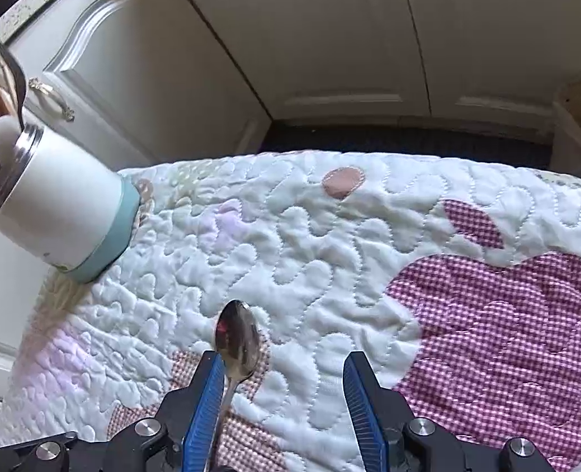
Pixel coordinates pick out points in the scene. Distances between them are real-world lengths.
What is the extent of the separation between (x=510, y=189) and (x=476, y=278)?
54 mm

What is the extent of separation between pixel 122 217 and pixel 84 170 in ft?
0.174

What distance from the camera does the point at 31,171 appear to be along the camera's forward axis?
19.4 centimetres

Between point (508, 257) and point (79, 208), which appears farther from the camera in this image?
point (79, 208)

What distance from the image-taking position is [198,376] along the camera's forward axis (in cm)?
9.8

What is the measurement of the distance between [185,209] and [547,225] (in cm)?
23.6

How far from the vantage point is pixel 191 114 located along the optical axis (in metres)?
0.721

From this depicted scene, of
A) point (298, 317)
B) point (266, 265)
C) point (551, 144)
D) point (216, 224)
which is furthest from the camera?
point (551, 144)

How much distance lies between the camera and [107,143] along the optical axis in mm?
545

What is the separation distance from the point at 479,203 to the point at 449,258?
0.112 feet

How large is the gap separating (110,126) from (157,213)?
39.5cm

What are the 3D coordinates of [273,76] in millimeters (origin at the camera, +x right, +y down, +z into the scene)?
(-42, -418, 837)

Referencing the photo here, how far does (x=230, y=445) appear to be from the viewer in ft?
0.505

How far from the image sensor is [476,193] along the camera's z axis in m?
0.163

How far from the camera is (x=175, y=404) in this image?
8.2cm

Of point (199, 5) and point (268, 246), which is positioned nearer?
point (268, 246)

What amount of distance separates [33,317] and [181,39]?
63.7 cm

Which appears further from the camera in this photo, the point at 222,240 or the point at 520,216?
the point at 222,240

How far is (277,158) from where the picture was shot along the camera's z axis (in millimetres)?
238

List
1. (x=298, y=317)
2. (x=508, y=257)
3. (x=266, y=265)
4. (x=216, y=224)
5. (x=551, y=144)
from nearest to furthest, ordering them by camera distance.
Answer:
(x=508, y=257) → (x=298, y=317) → (x=266, y=265) → (x=216, y=224) → (x=551, y=144)

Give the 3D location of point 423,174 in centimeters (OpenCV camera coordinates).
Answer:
(7.5, -3.6, 18.5)

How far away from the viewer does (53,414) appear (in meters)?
0.213

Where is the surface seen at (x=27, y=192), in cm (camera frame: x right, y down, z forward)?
(-18.7, -3.7, 19.4)
